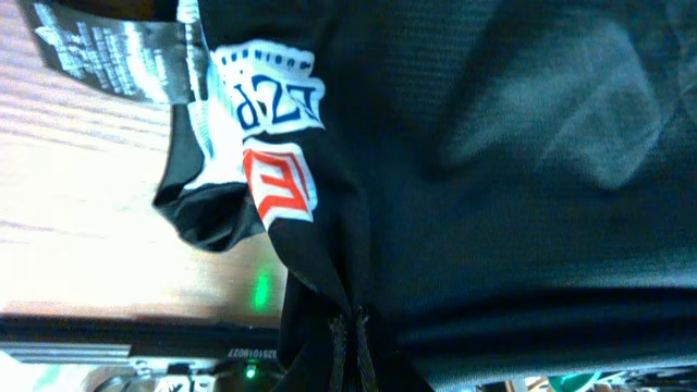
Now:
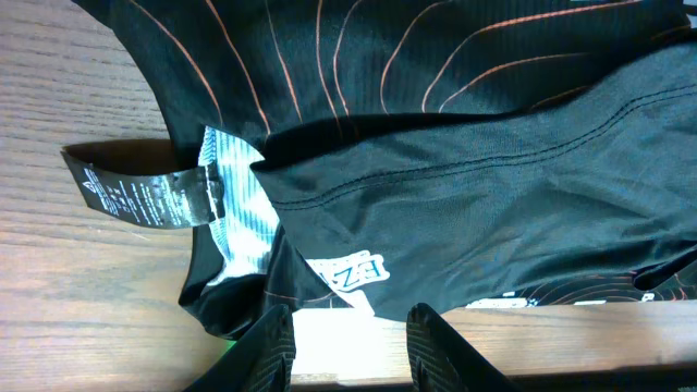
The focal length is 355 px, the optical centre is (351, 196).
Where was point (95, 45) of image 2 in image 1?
out of view
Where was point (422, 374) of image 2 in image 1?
on the gripper
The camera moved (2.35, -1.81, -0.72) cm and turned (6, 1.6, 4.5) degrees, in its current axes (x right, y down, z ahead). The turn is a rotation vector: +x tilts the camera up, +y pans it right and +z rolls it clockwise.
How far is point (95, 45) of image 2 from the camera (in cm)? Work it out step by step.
In image 1: out of view, so can't triangulate
Depth by eye: about 10.6 cm
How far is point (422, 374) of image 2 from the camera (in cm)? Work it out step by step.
In image 1: it moves with the camera, so can't triangulate
Depth by eye: about 8.1 cm
